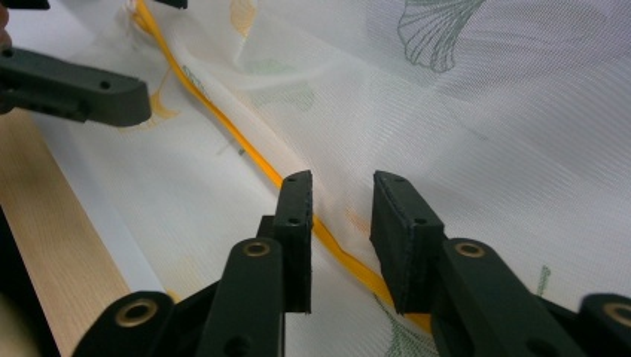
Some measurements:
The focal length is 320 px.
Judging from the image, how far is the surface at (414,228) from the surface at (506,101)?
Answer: 9.4 cm
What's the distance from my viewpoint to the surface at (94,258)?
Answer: 16.8 cm
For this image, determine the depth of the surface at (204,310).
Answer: 6.3 cm
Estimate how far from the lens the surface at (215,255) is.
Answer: 13.1 cm
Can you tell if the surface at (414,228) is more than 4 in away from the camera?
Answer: No
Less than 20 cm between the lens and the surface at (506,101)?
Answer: Yes
